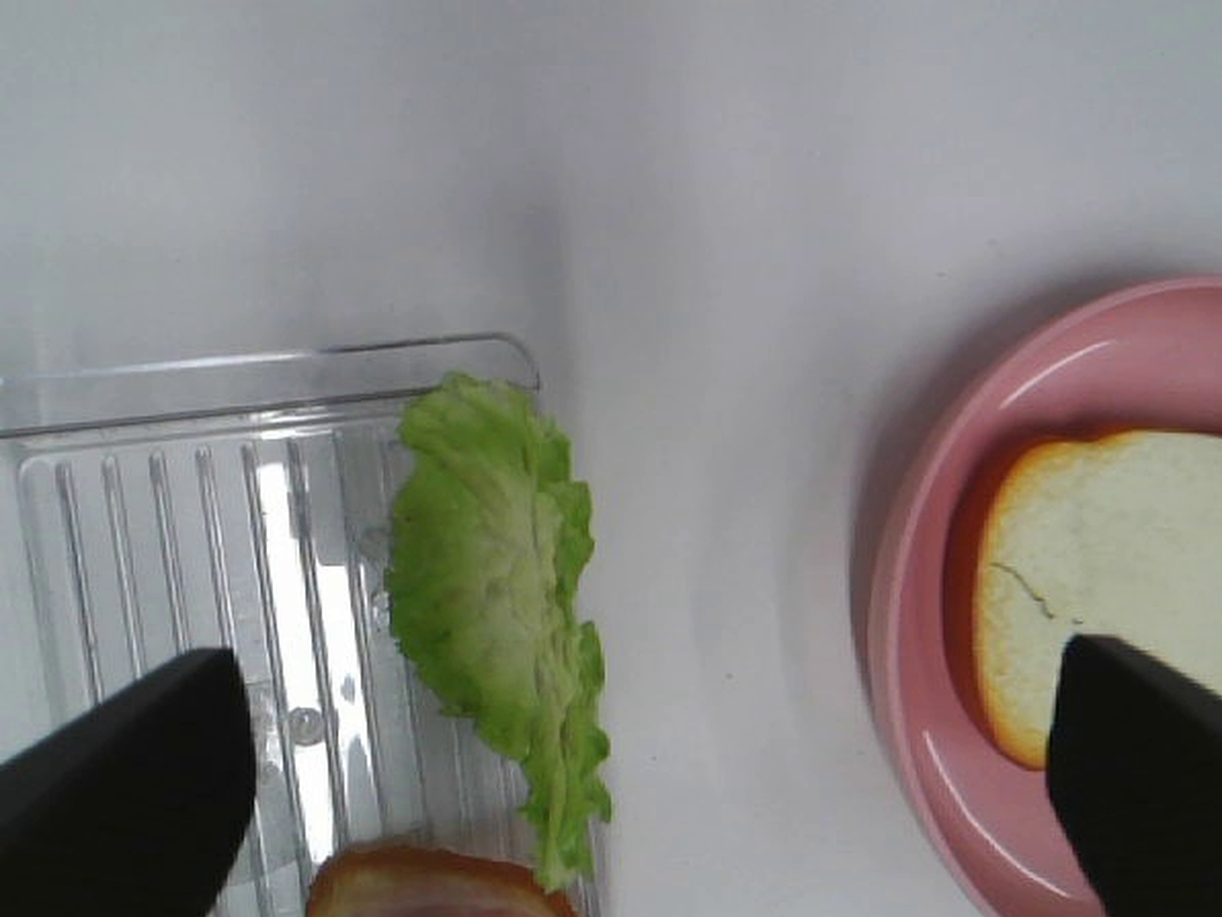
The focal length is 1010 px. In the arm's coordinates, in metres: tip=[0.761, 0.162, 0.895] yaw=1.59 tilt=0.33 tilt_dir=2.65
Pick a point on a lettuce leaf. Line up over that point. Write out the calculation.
Lettuce leaf: pixel (489, 513)
Going straight down, the gripper lands at: (577, 580)
Gap right in the image ~ -0.016 m
Gap up in the image ~ 0.006 m
Image right, in the arm's axes = (cos(yaw), sin(yaw)) = (cos(1.59), sin(1.59)) = (-0.019, 1.000)
Image up, in the arm's axes = (-sin(yaw), cos(yaw)) = (-1.000, -0.019)
Move = gap right * image right + gap up * image up = -0.016 * (-0.019, 1.000) + 0.006 * (-1.000, -0.019) = (-0.006, -0.016) m
Goal = tip + move = (0.761, 0.162) + (-0.006, -0.016) = (0.755, 0.146) m
Length of the move = sqrt((-0.006)**2 + (-0.016)**2) = 0.017 m
Lined up to begin with (within 0.02 m)? 0.017 < 0.02, so yes
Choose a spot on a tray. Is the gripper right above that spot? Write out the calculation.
Tray: pixel (201, 501)
Going straight down, the gripper lands at: (577, 580)
Gap right in the image ~ -0.088 m
Gap up in the image ~ 0.006 m
Image right, in the arm's axes = (cos(yaw), sin(yaw)) = (cos(1.59), sin(1.59)) = (-0.019, 1.000)
Image up, in the arm's axes = (-sin(yaw), cos(yaw)) = (-1.000, -0.019)
Move = gap right * image right + gap up * image up = -0.088 * (-0.019, 1.000) + 0.006 * (-1.000, -0.019) = (-0.004, -0.088) m
Goal = tip + move = (0.761, 0.162) + (-0.004, -0.088) = (0.757, 0.074) m
Length of the move = sqrt((-0.004)**2 + (-0.088)**2) = 0.088 m
Lined up (within 0.02 m)? 0.088 >= 0.02, so no
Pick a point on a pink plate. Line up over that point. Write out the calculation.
Pink plate: pixel (1204, 353)
Going straight down, the gripper lands at: (577, 580)
Gap right in the image ~ 0.201 m
Gap up in the image ~ 0.049 m
Image right, in the arm's axes = (cos(yaw), sin(yaw)) = (cos(1.59), sin(1.59)) = (-0.019, 1.000)
Image up, in the arm's axes = (-sin(yaw), cos(yaw)) = (-1.000, -0.019)
Move = gap right * image right + gap up * image up = 0.201 * (-0.019, 1.000) + 0.049 * (-1.000, -0.019) = (-0.053, 0.200) m
Goal = tip + move = (0.761, 0.162) + (-0.053, 0.200) = (0.708, 0.362) m
Length of the move = sqrt((-0.053)**2 + 0.200**2) = 0.207 m
Lined up to begin with (within 0.02 m)? 0.207 >= 0.02, so no
